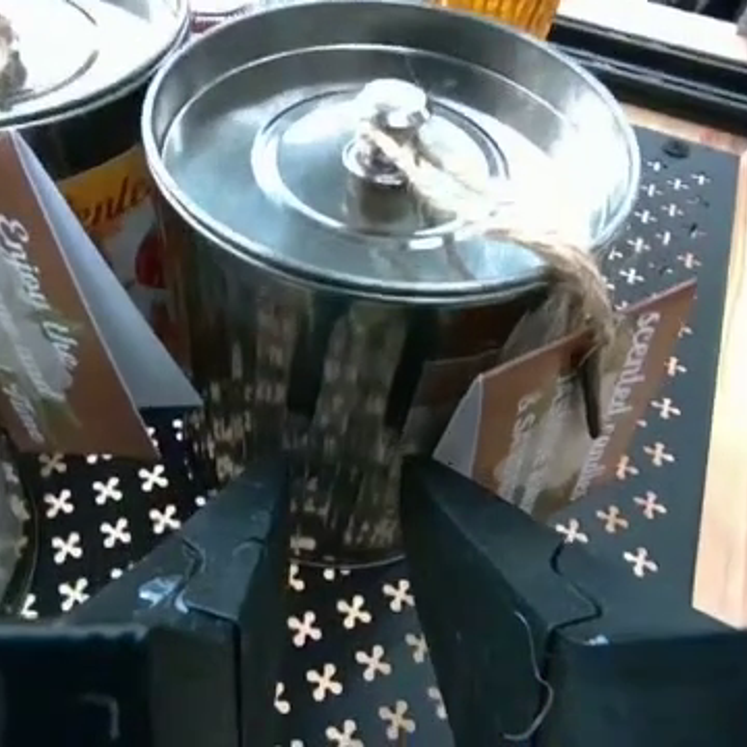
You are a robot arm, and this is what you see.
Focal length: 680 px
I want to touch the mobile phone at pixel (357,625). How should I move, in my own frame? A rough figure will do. Not in this picture
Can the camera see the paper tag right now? Yes
